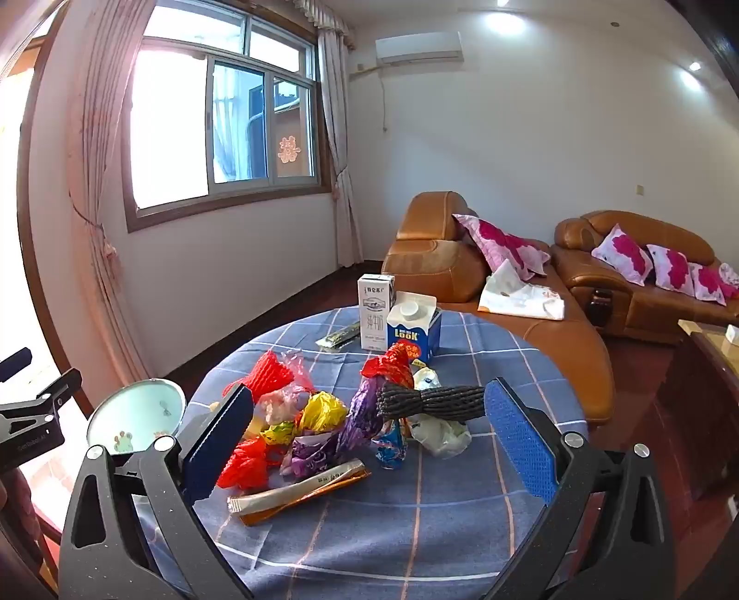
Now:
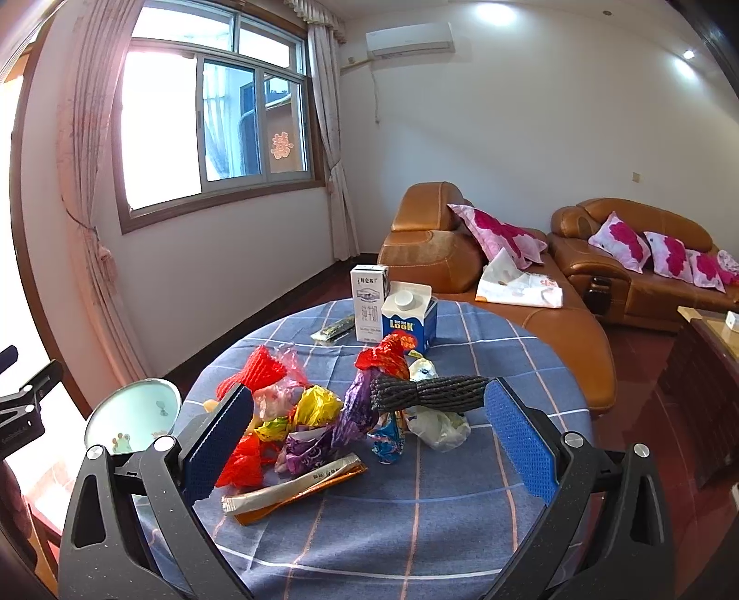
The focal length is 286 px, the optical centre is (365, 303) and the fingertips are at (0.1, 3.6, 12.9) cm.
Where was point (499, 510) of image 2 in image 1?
[497, 516]
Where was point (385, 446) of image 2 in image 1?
[388, 452]
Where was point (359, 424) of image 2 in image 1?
[364, 430]
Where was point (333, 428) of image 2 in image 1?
[338, 433]
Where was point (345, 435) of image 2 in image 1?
[350, 440]
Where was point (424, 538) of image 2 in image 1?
[424, 541]
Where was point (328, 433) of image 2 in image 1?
[333, 438]
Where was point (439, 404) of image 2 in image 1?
[443, 413]
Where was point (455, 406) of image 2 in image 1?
[458, 415]
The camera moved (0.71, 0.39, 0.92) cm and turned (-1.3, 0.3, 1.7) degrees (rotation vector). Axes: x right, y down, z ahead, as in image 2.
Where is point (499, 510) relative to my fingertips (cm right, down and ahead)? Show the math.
Same point in image 1: (497, 516)
Lens distortion: too large to triangulate
Estimated depth ≈ 18.9 cm
Right of the camera ≈ 12.4 cm
Down from the camera ≈ 19.2 cm
From the fingertips = (right, down, depth) - fingertips = (12.4, 19.2, 18.9) - (0.1, 3.6, 12.9) = (12.3, 15.6, 6.0) cm
Would the fingertips close on that exact spot? no
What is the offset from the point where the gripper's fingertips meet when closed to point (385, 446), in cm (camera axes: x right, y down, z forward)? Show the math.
Same point in image 1: (388, 452)
Lens distortion: too large to triangulate
Estimated depth ≈ 26.7 cm
Right of the camera ≈ 2.0 cm
Down from the camera ≈ 14.8 cm
From the fingertips = (right, down, depth) - fingertips = (2.0, 14.8, 26.7) - (0.1, 3.6, 12.9) = (1.9, 11.2, 13.8) cm
Would the fingertips close on that exact spot? no
